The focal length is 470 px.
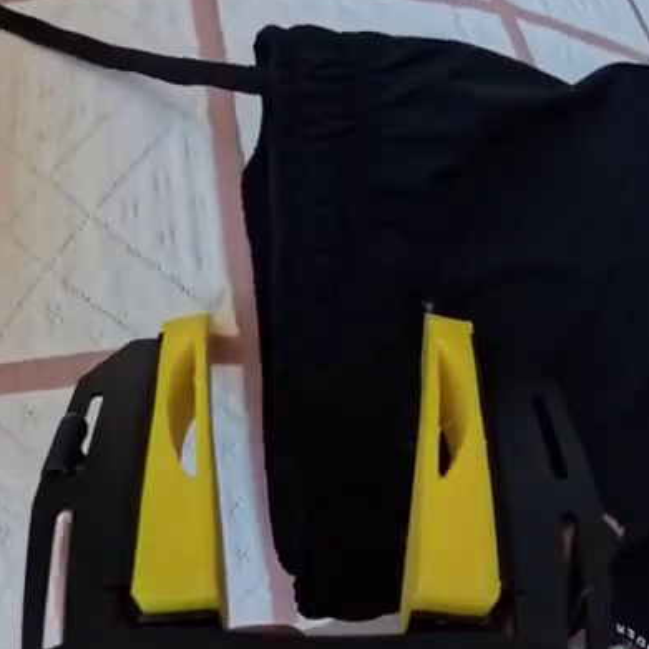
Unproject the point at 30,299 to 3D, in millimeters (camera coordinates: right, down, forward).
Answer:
(-131, -11, 182)

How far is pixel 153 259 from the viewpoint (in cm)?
19.9

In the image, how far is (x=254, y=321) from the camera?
20.9 cm

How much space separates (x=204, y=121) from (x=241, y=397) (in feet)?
0.443

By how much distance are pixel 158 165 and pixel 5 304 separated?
9.6 centimetres

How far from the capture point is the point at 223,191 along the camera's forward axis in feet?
0.693

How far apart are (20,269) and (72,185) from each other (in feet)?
0.151

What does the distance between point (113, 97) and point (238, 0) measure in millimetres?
95

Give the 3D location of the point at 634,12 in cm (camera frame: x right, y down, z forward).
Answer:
(31.4, -30.8, 34.3)

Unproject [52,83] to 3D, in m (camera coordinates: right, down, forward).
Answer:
(-0.137, -0.124, 0.194)

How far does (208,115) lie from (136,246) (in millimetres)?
76

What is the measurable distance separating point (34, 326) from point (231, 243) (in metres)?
0.098

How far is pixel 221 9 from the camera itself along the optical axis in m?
0.224

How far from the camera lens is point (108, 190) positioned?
197 millimetres

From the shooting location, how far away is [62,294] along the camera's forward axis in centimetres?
18.6

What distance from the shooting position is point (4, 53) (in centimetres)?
18.8

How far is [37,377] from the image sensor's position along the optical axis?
18.0 centimetres

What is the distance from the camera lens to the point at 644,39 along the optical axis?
1.115ft
